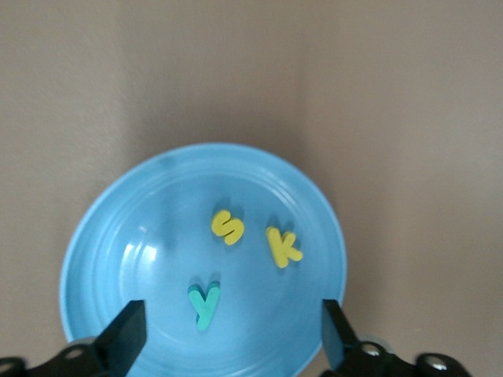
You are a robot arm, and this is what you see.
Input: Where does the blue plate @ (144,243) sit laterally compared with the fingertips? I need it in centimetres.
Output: left: 6.7 cm
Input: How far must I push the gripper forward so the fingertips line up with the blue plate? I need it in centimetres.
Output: 5.3 cm
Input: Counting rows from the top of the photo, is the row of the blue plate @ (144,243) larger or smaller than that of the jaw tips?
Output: smaller
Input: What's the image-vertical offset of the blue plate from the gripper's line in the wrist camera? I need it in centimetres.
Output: up: 2.1 cm
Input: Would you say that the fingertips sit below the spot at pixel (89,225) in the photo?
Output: yes
